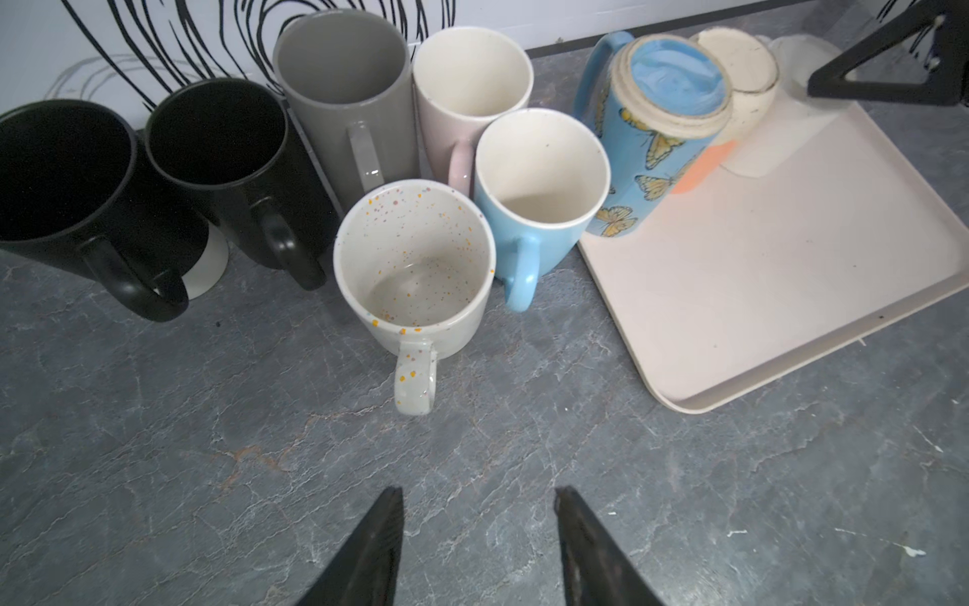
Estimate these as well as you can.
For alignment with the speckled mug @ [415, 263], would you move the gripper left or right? Left
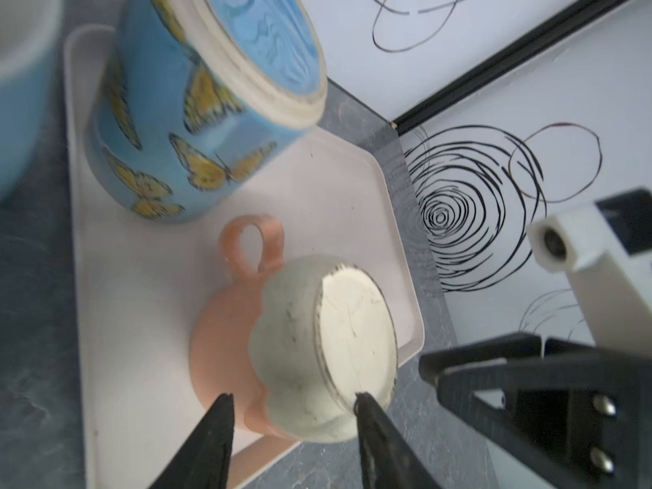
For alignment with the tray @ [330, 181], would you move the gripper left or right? Right
